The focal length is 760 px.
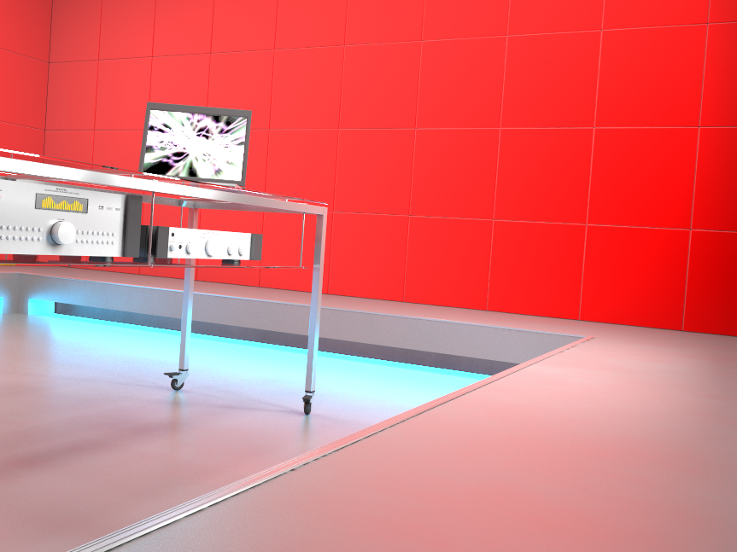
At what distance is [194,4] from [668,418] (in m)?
4.43

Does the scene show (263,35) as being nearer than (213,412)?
No

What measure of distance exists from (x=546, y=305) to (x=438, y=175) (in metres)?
0.95

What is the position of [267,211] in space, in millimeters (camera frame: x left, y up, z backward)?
(337, 217, -2534)

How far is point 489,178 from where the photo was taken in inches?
163

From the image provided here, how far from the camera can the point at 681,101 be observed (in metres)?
3.70

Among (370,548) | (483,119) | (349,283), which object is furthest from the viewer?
(349,283)

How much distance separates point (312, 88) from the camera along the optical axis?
4.63m

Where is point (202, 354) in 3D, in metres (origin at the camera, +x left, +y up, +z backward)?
(0.77, -0.37, -3.55)

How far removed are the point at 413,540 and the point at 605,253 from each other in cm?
329

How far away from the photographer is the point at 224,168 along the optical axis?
243 cm

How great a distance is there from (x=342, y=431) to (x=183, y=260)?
2.27 feet

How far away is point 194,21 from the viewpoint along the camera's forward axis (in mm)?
5032

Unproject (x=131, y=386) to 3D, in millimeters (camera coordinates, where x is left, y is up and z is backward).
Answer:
(849, -394, -2720)

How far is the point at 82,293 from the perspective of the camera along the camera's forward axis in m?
4.39

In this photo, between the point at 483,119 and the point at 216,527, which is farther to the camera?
the point at 483,119

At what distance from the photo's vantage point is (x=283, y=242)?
4.72 m

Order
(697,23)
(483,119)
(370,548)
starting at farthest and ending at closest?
(483,119), (697,23), (370,548)

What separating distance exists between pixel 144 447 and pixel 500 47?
119 inches

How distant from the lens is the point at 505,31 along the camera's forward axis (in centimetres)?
409

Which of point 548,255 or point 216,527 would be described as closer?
point 216,527

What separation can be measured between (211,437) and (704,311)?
2.60 m

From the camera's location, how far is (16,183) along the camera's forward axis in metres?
1.47
